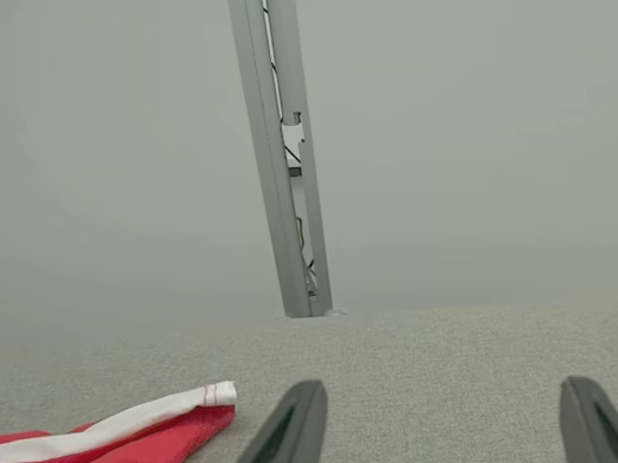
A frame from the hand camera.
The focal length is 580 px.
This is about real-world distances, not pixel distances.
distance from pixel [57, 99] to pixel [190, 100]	15 cm
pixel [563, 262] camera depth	77 cm
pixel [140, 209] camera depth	81 cm
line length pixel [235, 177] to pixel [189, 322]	21 cm
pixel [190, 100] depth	77 cm
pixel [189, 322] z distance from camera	84 cm
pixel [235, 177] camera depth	79 cm
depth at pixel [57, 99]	78 cm
